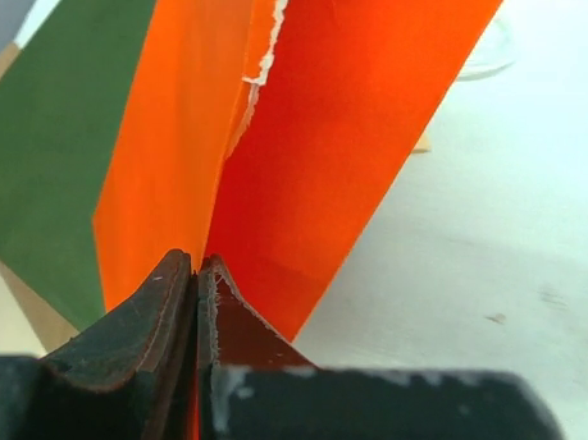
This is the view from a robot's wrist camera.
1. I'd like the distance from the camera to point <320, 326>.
0.390 m
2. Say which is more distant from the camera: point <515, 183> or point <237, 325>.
Point <515, 183>
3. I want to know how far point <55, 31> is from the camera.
0.418 m
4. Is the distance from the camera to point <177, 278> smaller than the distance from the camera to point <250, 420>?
No
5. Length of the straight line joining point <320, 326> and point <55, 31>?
0.308 m
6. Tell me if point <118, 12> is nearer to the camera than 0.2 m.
No
